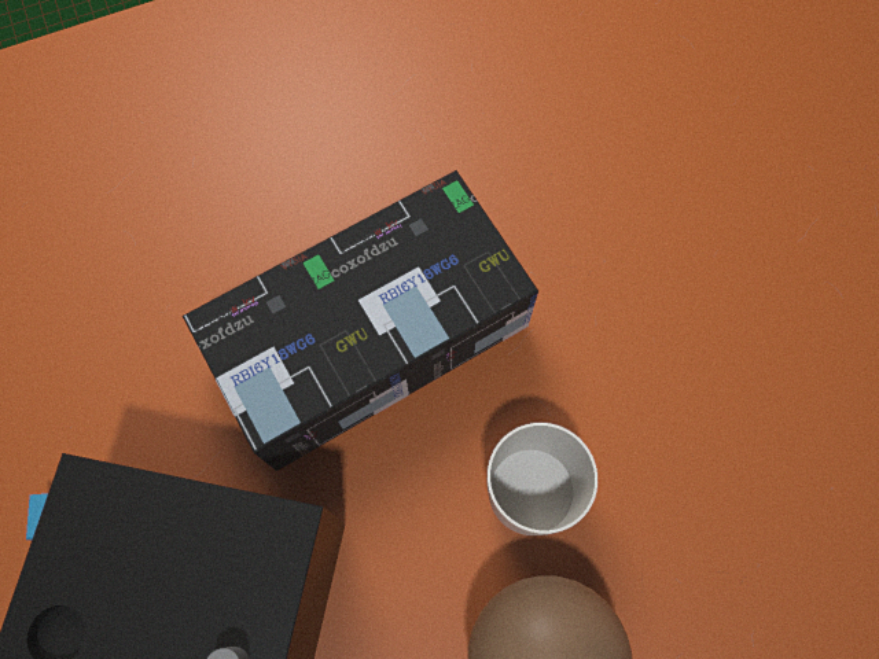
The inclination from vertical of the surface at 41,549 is 90°.
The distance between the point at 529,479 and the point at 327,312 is 12.3 centimetres.
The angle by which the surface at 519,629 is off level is 36°.
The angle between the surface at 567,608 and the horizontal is 39°.
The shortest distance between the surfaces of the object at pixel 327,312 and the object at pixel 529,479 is 4.7 centimetres.
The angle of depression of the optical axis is 71°.
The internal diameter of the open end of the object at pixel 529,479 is 4.4 centimetres.
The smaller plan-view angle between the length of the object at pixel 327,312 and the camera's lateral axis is 31°.
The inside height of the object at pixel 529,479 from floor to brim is 4.4 centimetres.
